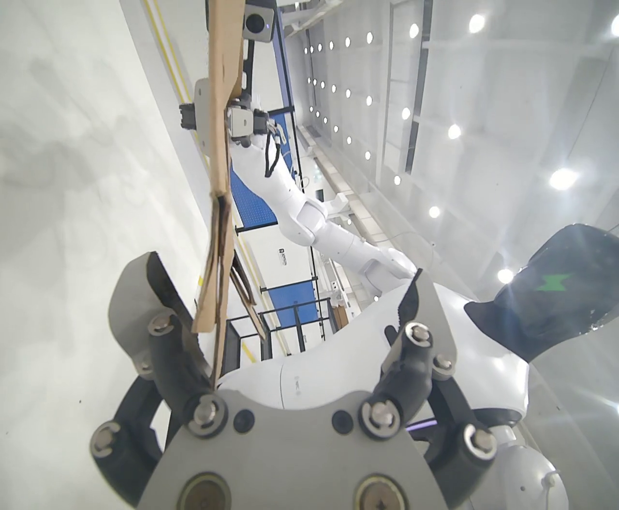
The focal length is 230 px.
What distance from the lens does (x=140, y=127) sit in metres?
0.433

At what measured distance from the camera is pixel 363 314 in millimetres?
522

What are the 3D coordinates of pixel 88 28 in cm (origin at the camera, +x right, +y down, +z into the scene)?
(-31.5, -34.9, 30.2)

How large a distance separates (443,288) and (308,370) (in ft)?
1.133

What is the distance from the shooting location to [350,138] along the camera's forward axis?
6223 millimetres

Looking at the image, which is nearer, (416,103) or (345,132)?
(416,103)

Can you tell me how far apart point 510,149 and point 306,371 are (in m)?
3.921

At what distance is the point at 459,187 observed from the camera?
12.042 ft

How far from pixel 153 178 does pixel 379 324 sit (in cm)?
54.1

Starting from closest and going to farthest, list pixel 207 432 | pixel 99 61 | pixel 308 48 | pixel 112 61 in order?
pixel 207 432, pixel 99 61, pixel 112 61, pixel 308 48

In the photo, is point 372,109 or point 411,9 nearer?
point 411,9

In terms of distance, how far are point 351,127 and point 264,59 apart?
429.5 centimetres

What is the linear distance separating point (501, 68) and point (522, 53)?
281mm

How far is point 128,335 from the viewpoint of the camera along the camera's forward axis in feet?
0.261

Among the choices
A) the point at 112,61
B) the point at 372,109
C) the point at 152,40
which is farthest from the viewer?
the point at 372,109

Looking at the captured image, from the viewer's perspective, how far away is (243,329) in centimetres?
261.8

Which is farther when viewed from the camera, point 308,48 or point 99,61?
point 308,48

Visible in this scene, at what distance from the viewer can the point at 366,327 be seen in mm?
482

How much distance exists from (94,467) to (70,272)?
0.665ft

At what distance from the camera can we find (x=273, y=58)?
2.326 m

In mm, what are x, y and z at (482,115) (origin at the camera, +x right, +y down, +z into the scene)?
(2557, -1961, 2982)

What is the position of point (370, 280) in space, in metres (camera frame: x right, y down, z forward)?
(0.203, 0.059, 0.630)

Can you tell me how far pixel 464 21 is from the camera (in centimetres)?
271.8
